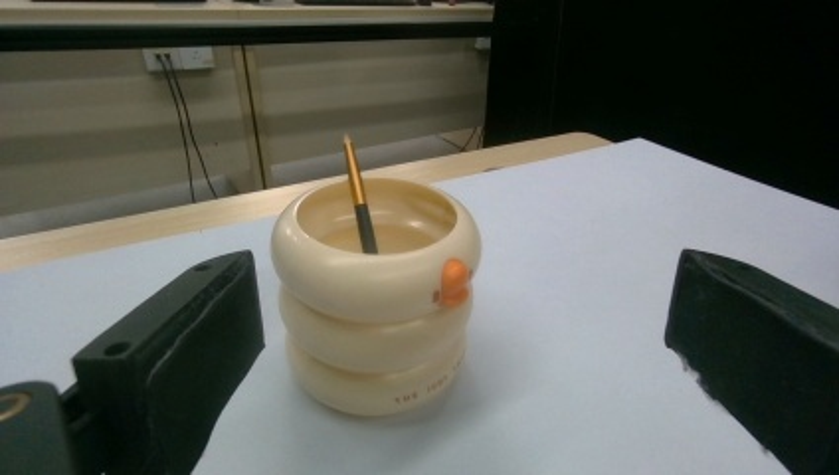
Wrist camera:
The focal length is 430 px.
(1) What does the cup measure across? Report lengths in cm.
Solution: 9.2 cm
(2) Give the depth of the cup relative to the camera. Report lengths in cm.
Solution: 17.8 cm
